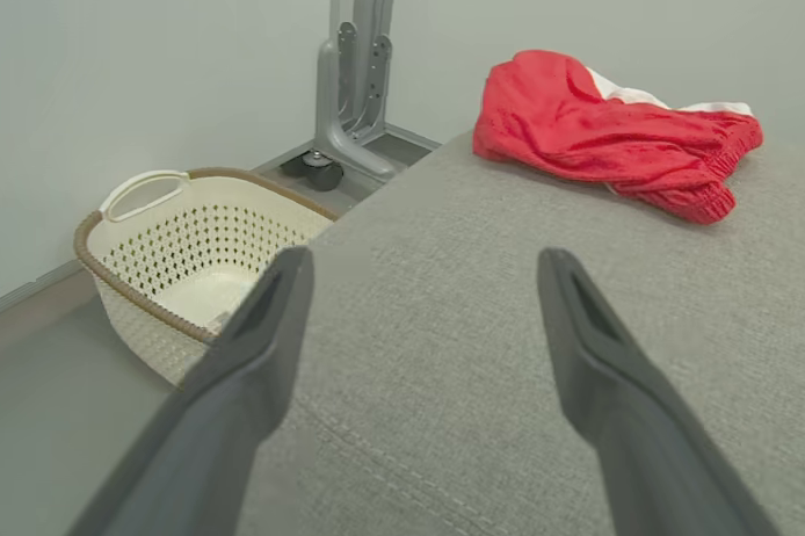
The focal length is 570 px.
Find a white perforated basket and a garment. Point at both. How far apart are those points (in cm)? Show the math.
White perforated basket: pixel (178, 252), depth ~ 73.2 cm
Garment: pixel (657, 136), depth ~ 37.2 cm
Gap in the image plane ~ 47.0 cm
Depth gap = 73.2 - 37.2 = 36.0 cm
Distance = sqrt(gap in the image plane**2 + depth gap**2) = sqrt(47.0**2 + 36.0**2) = 59.2 cm
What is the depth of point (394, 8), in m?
0.974
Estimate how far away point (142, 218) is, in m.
0.674
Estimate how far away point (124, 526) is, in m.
0.058
